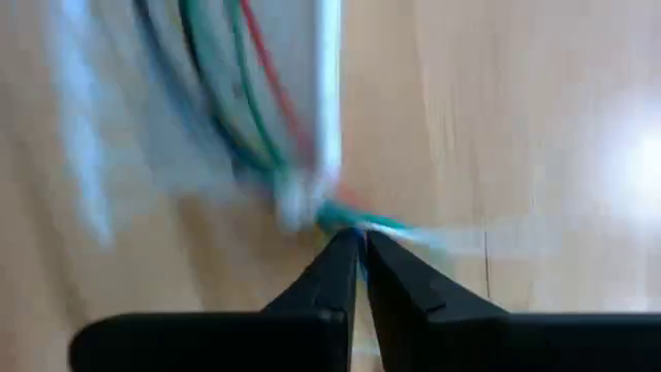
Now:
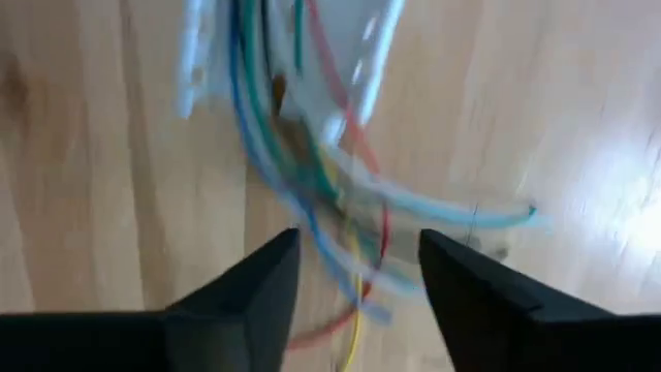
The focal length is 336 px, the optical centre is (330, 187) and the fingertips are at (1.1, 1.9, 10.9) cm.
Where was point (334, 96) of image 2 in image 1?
[301, 157]
